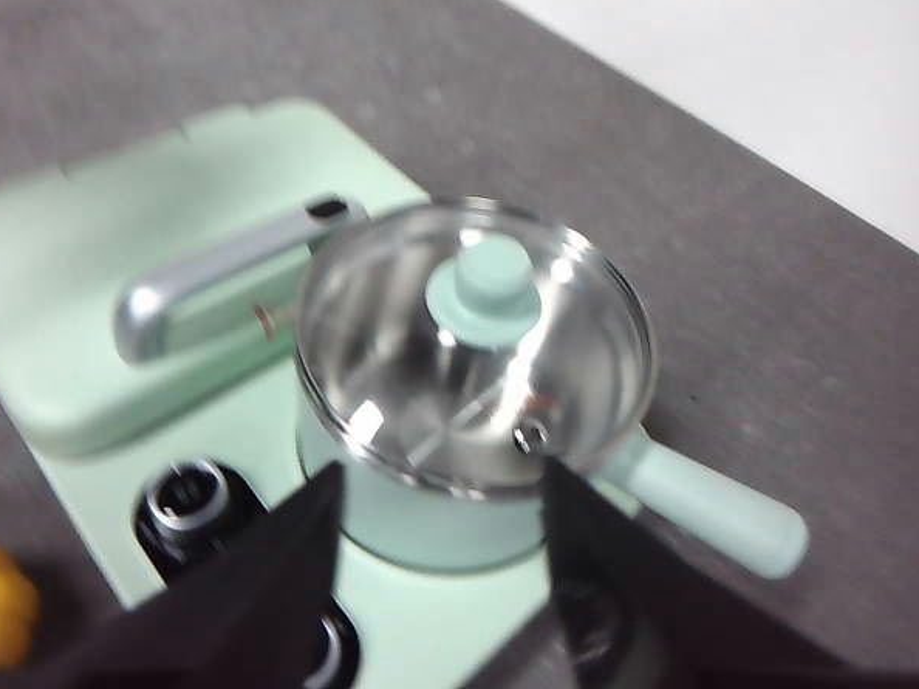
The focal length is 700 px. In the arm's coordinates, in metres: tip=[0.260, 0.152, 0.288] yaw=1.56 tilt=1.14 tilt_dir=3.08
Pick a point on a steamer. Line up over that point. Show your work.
Steamer: pixel (413, 519)
Going straight down, the gripper lands: below the picture
Error right in the picture ≈ 0.006 m
Error up in the picture ≈ 0.073 m
Picture right, in the arm's axes = (cos(yaw), sin(yaw)) = (cos(1.56), sin(1.56)) = (0.011, 1.000)
Picture up, in the arm's axes = (-sin(yaw), cos(yaw)) = (-1.000, 0.011)
Move = error right × picture right + error up × picture up = 0.006 × (0.011, 1.000) + 0.073 × (-1.000, 0.011) = (-0.073, 0.007) m
Target = tip + move = (0.260, 0.152) + (-0.073, 0.007) = (0.187, 0.159) m
Length of the move = √((-0.073)² + 0.007²) = 0.073 m
Already lined up (within 0.02 m)? 0.073 ≥ 0.02, so no
